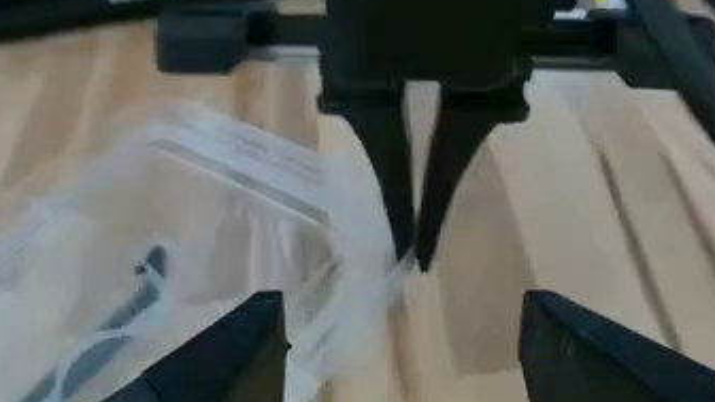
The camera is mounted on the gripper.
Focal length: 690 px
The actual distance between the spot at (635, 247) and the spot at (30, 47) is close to 19.6 inches.
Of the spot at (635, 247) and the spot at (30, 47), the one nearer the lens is the spot at (635, 247).
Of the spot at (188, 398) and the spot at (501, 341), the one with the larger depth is the spot at (501, 341).
